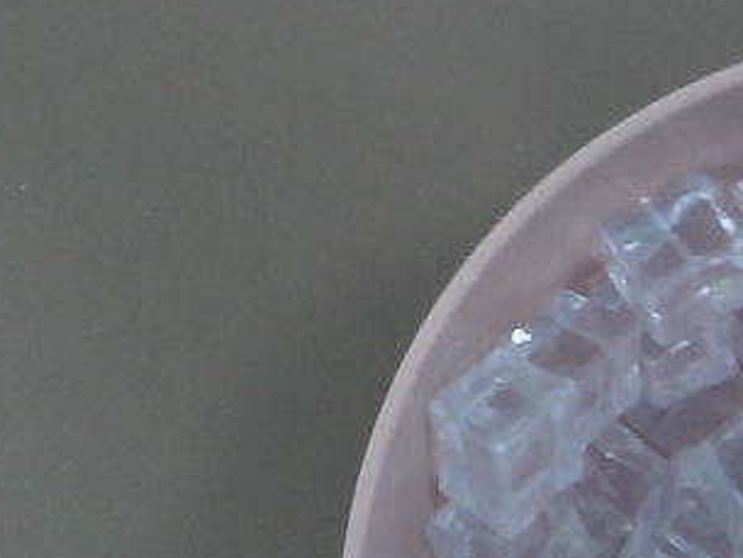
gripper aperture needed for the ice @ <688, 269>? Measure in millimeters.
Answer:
26 millimetres
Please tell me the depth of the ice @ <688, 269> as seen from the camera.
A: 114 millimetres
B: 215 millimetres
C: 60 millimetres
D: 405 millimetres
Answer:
B: 215 millimetres
